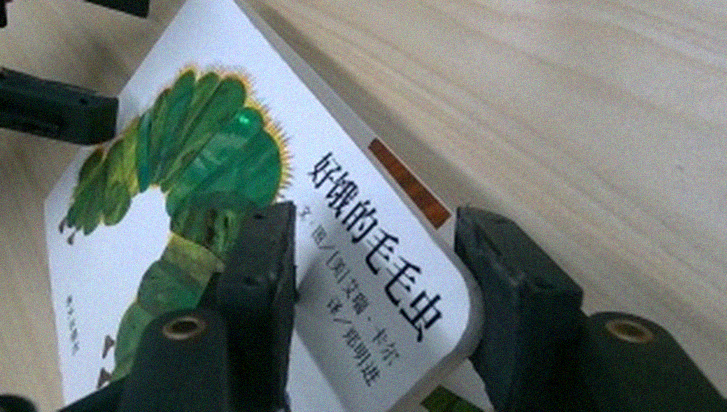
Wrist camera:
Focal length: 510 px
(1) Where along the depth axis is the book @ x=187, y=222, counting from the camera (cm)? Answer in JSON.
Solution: {"estimate_cm": 15.2}
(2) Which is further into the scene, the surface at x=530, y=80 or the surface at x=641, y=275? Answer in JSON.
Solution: {"estimate": "surface at x=530, y=80"}
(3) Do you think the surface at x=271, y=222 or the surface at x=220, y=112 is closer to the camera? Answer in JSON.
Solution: {"estimate": "surface at x=271, y=222"}
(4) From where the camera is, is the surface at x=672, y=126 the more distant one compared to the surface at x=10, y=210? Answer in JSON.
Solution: {"estimate": false}
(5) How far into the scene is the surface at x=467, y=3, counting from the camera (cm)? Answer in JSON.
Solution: {"estimate_cm": 18.1}
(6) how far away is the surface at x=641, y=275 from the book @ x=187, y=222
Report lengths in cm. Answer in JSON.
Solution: {"estimate_cm": 12.7}
